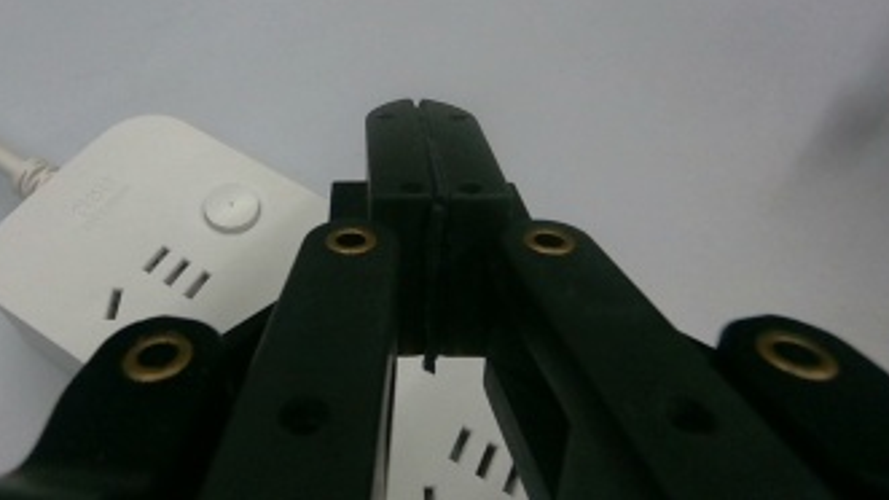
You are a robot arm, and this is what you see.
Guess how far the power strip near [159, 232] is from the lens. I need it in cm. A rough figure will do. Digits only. 15
